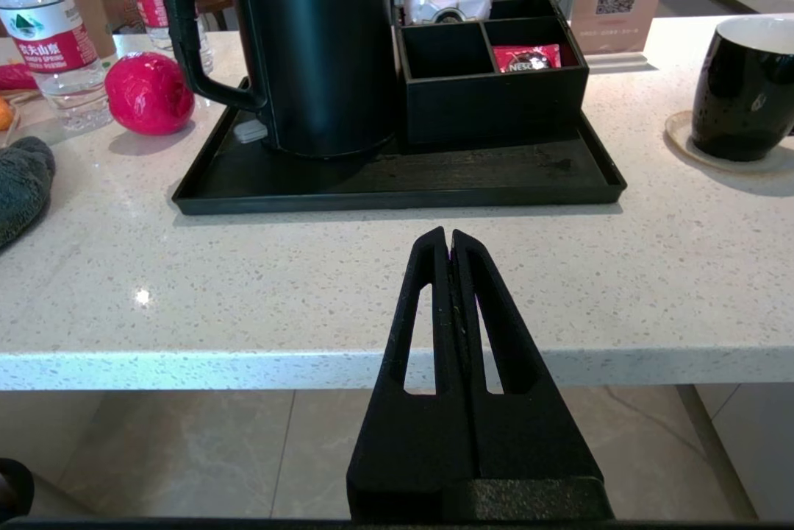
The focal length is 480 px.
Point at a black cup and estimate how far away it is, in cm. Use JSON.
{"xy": [774, 61], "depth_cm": 35.0}
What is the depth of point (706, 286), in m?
0.314
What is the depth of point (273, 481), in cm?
107.5
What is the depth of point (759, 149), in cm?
40.3
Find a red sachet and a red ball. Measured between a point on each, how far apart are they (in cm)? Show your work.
Red sachet: pixel (519, 57), depth ≈ 46.6 cm
Red ball: pixel (150, 94), depth ≈ 43.9 cm
Offset in the image plane ≈ 35.1 cm
Depth offset = 46.6 − 43.9 = 2.7 cm
Total distance = √(offset in the image plane² + depth offset²) = √(35.1² + 2.7²) = 35.2 cm
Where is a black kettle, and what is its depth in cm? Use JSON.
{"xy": [320, 94], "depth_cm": 39.7}
